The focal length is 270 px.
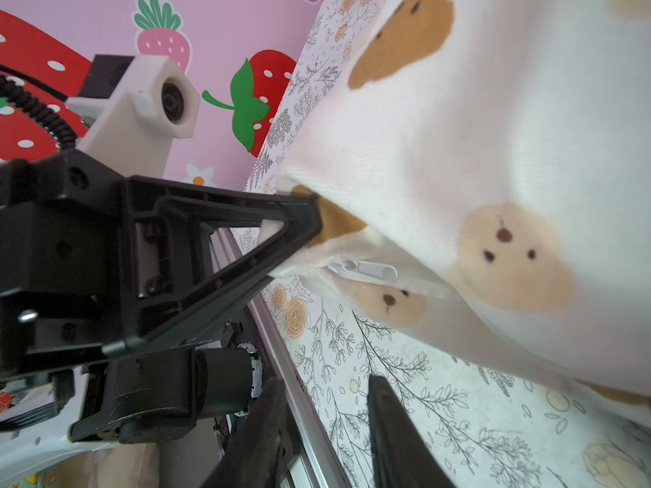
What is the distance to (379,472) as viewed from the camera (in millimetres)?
72

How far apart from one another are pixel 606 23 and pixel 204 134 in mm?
490

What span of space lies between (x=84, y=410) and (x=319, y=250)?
258 mm

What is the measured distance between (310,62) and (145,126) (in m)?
0.327

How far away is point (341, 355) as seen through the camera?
0.236 m

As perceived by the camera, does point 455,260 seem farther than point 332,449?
No

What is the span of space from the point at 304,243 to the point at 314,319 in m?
0.175

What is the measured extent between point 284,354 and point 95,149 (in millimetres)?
244

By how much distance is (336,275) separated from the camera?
11.8 centimetres

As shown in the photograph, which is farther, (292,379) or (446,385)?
(292,379)

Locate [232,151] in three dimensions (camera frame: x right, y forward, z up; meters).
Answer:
(-0.166, 0.488, 0.155)

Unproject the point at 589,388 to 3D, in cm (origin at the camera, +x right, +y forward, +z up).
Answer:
(10.3, 10.8, -5.3)

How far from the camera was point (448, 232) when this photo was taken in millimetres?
79

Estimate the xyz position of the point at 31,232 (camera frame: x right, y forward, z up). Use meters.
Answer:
(-0.082, 0.075, 0.003)

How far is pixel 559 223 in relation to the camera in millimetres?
77

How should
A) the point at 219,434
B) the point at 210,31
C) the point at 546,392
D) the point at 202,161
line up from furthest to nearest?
1. the point at 202,161
2. the point at 210,31
3. the point at 219,434
4. the point at 546,392

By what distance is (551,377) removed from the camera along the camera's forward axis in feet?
0.395

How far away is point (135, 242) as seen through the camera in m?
0.092

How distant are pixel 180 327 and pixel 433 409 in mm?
156

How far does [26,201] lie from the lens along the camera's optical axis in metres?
0.080

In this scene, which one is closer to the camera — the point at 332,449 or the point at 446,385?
the point at 446,385

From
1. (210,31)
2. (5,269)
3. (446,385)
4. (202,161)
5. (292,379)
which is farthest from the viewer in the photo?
(202,161)

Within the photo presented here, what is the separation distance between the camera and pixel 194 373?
25.4 centimetres
